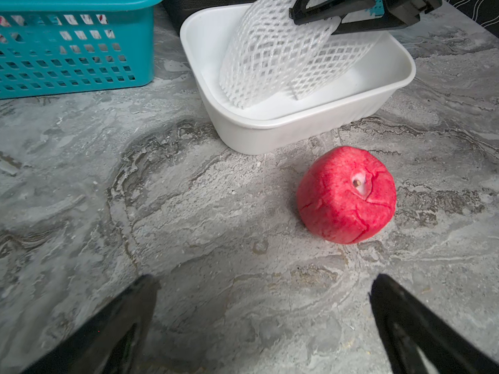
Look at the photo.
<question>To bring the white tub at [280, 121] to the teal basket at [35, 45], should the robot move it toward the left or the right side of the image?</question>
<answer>Left.</answer>
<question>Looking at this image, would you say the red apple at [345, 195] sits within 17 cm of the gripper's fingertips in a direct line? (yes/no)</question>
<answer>Yes.</answer>
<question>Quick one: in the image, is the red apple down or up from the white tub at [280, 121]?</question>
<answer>Down.</answer>
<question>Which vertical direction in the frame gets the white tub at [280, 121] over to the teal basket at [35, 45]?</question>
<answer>Up.</answer>
